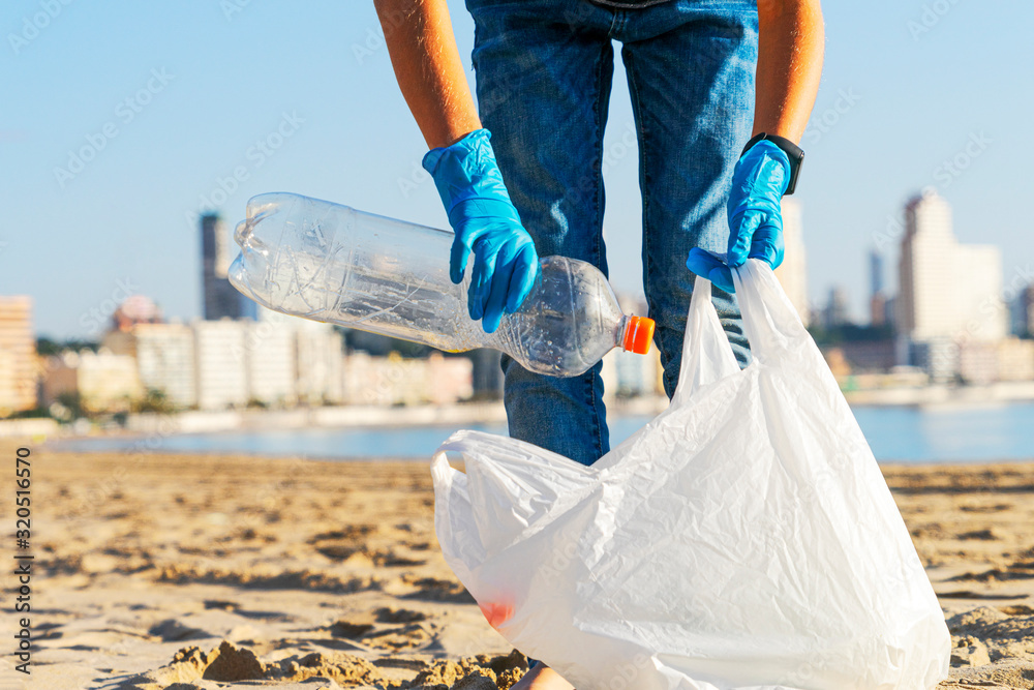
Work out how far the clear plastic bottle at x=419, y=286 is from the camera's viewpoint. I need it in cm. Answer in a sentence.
The clear plastic bottle at x=419, y=286 has a depth from the camera of 117.1 centimeters.
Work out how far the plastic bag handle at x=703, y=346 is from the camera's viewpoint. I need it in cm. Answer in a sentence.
The plastic bag handle at x=703, y=346 has a depth from the camera of 90.7 centimeters.
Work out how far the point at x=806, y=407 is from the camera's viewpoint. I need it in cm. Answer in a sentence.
The point at x=806, y=407 has a depth from the camera of 85.6 centimeters.
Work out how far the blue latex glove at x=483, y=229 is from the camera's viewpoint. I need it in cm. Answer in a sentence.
The blue latex glove at x=483, y=229 has a depth from the camera of 94.2 centimeters.
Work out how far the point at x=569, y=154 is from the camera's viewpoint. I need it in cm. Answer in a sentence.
The point at x=569, y=154 has a depth from the camera of 102.2 centimeters.
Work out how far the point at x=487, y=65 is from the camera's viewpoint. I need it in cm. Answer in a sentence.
The point at x=487, y=65 has a depth from the camera of 103.7 centimeters.
